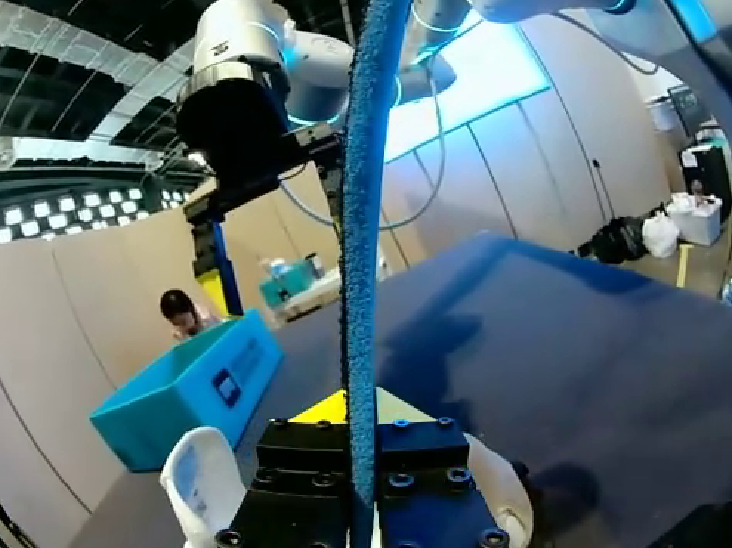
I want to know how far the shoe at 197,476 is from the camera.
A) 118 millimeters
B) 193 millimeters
A
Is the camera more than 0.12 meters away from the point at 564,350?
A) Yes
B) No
A
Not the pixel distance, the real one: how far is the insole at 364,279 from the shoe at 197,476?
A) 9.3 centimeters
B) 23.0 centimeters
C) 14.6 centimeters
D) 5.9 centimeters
C
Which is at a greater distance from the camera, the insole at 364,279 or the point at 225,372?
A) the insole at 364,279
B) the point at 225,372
B
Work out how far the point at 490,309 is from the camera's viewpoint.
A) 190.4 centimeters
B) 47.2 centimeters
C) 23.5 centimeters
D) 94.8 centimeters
B
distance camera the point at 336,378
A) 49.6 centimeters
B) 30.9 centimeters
A
